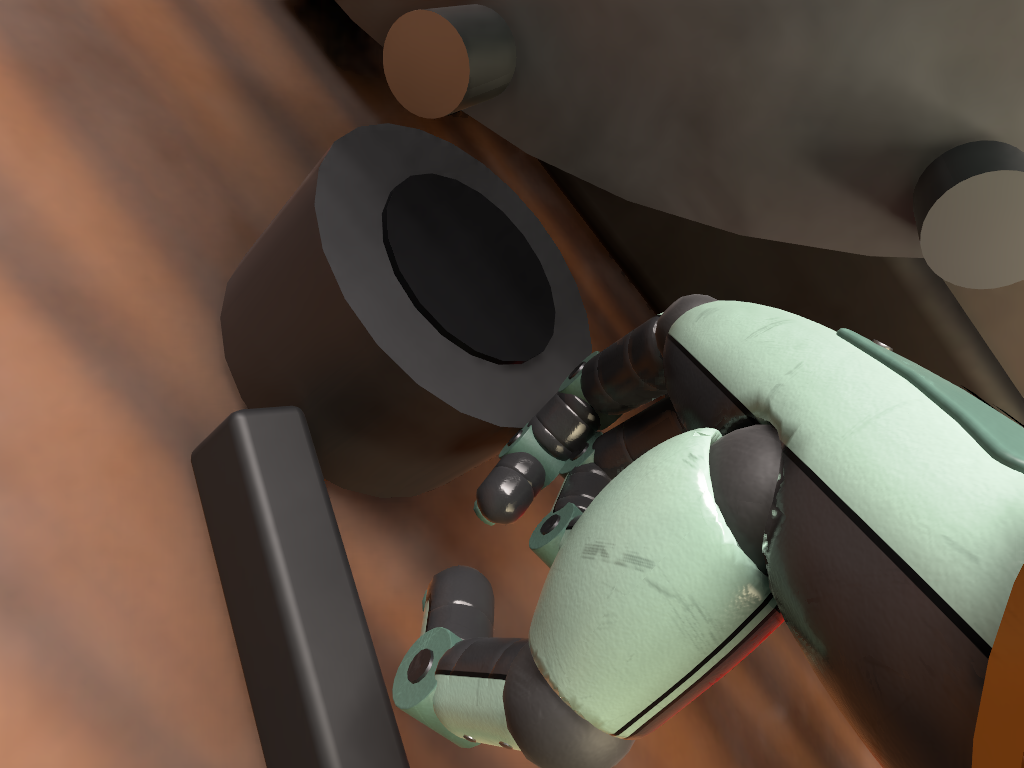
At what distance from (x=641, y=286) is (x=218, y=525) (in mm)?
253

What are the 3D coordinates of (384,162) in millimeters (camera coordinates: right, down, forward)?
(-32, -56, 171)

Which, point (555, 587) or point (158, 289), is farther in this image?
point (158, 289)

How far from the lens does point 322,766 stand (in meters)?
0.13

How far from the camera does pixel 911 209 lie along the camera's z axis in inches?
8.01

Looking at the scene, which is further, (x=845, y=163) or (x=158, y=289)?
(x=845, y=163)

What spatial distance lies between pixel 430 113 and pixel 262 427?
11.9 centimetres

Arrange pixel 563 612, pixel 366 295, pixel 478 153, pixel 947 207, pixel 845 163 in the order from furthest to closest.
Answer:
pixel 478 153, pixel 845 163, pixel 947 207, pixel 366 295, pixel 563 612

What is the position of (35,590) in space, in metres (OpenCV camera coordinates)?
(-0.090, 0.039, 0.128)

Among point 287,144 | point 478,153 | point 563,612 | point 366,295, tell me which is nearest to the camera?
point 563,612

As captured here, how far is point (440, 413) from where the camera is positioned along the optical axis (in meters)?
0.15

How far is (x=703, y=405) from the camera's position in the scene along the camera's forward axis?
93 millimetres

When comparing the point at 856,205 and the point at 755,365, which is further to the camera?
the point at 856,205

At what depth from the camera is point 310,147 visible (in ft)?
0.77

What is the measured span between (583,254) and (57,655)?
0.27 m

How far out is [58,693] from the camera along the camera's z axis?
123 mm

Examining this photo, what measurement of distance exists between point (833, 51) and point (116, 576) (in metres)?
0.22

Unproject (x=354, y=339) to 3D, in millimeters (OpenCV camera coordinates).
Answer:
(-33, -9, 144)

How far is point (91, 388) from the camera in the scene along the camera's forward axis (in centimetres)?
15.1

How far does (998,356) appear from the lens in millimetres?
305

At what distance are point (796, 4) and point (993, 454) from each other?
176 mm

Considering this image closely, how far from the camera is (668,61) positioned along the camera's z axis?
21.0 centimetres

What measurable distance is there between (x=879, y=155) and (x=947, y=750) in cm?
19.1
